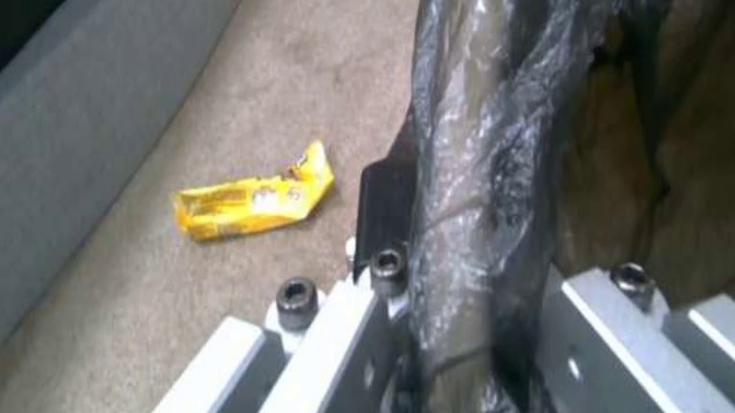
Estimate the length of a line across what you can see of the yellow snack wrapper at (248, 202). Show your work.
Physical size ≈ 18.4 cm
Opposite edges: (180, 228), (331, 171)
Apparent size = sqrt((331 - 180)^2 + (228 - 171)^2) = 161 px
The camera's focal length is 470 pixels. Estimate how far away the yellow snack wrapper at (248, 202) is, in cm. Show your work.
Depth = focal length * physical size / apparent size = 470 * 18.4 / 161 = 53.7 cm
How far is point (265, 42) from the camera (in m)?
0.777
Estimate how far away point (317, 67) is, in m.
0.735
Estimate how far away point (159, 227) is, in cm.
60.0
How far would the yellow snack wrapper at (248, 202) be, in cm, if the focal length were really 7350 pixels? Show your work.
Depth = focal length * physical size / apparent size = 7350 * 18.4 / 161 = 840.0 cm
